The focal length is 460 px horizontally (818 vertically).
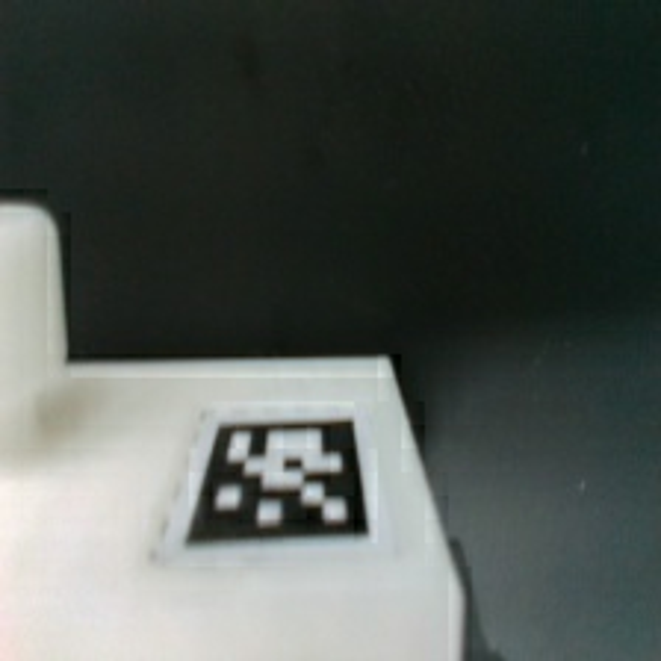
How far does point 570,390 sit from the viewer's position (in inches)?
3.76

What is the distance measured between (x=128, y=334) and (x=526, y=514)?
8.3cm

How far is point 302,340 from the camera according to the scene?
91 millimetres

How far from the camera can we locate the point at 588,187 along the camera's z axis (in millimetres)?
90

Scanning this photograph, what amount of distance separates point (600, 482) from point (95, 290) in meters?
0.104

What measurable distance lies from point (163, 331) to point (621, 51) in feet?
0.298

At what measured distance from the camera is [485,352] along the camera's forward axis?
0.306 ft

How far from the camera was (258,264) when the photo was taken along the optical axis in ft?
0.290

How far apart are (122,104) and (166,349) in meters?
0.026

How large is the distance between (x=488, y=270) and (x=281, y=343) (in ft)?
0.135

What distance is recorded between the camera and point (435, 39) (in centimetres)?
8.5

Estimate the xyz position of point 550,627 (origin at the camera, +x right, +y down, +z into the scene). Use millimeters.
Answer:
(47, 37, 103)

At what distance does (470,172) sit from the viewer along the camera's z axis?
0.088 m

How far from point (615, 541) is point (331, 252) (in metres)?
0.071

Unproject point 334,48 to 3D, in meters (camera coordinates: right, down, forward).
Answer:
(0.000, -0.028, 0.084)

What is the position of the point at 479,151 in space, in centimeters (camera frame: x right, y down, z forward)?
(2.7, -1.8, 8.8)

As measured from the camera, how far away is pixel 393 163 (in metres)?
0.087

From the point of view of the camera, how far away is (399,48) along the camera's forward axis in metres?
0.085
